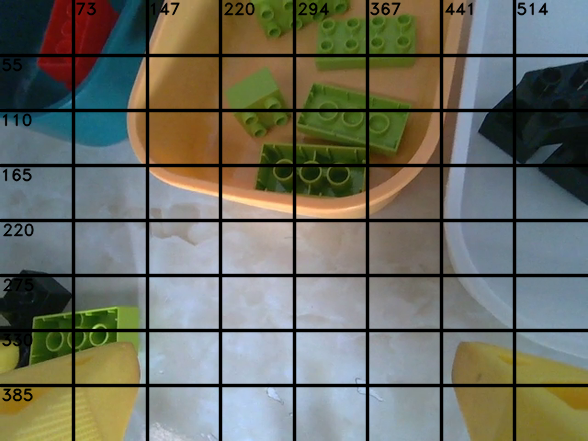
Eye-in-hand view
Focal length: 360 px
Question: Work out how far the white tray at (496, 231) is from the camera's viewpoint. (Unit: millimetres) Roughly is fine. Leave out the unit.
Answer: 197

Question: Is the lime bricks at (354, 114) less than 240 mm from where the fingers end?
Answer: yes

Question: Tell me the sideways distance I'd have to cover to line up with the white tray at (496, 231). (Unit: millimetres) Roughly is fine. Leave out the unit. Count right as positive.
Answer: 111

